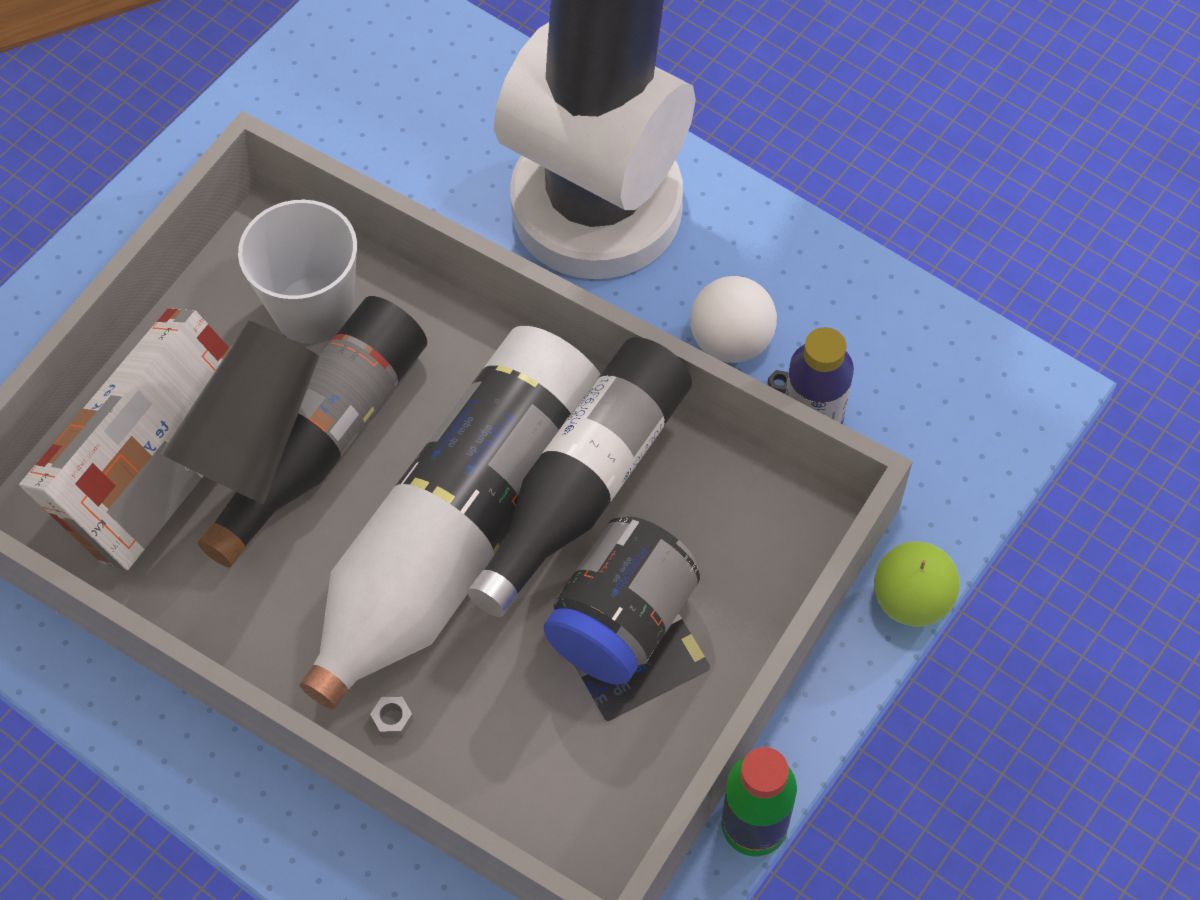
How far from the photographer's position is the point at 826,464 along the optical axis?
147.7 centimetres

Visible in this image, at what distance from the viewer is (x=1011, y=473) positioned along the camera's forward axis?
4.947 ft

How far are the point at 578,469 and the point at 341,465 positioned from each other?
0.711 feet

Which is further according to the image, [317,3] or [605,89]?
[317,3]

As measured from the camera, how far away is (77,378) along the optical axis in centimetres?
153.2

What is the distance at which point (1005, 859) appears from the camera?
2.007 m

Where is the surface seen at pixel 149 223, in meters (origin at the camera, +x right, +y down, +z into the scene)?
(-0.347, -0.174, 1.533)

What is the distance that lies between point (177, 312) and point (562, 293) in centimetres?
28.7

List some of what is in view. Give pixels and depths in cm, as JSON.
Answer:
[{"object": "bottle", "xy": [822, 373], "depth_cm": 144.6}, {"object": "jar", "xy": [622, 599], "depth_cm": 137.5}]

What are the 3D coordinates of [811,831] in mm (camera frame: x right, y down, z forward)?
(215, 387, 2023)

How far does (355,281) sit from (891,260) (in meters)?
0.430

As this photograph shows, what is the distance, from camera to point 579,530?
1.400 metres

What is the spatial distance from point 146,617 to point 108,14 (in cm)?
129.5

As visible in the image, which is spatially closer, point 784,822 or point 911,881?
point 784,822

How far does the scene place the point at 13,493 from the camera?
1506 millimetres

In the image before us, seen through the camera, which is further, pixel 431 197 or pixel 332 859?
pixel 431 197

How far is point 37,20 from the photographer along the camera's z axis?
2.517 m

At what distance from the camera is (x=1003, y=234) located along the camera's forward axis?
7.744 ft
